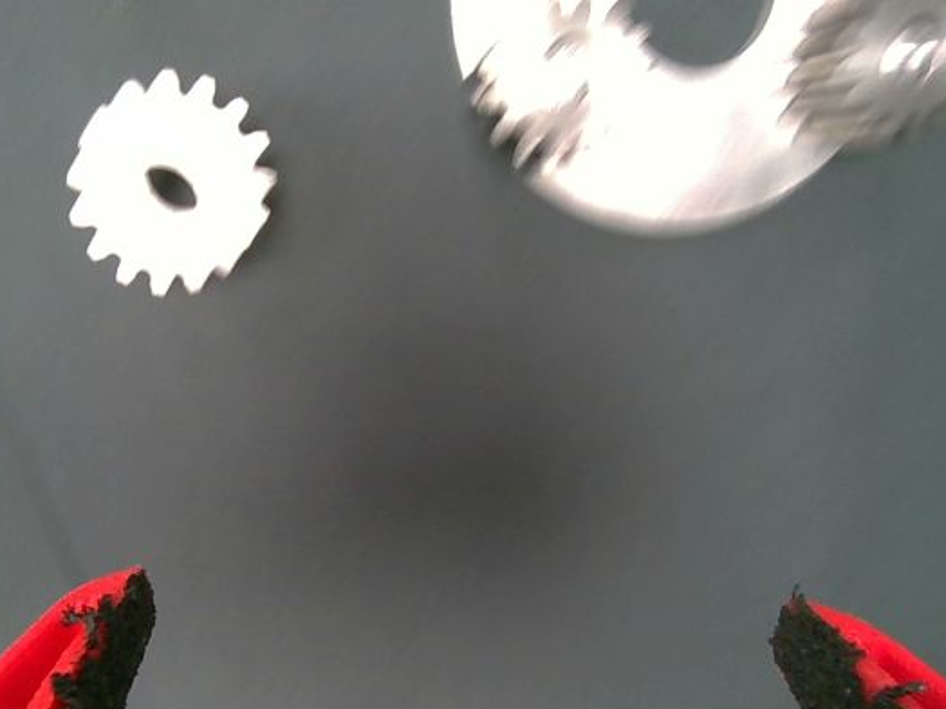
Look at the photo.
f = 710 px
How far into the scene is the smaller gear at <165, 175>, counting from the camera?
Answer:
0.194 m
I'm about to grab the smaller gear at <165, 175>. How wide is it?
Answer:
0.050 m
